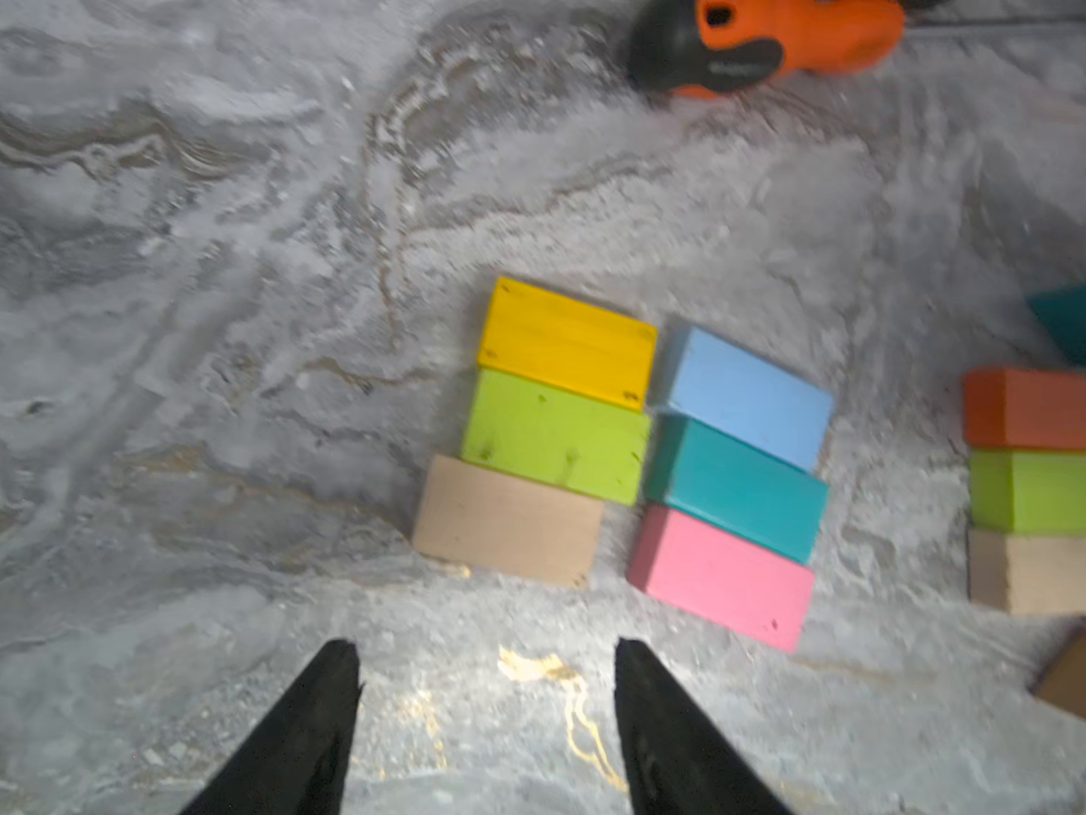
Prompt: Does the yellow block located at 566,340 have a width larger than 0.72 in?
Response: yes

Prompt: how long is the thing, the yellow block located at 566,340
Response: It's about 2.4 in long.

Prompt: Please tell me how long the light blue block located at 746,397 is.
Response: Estimated 2.6 in.

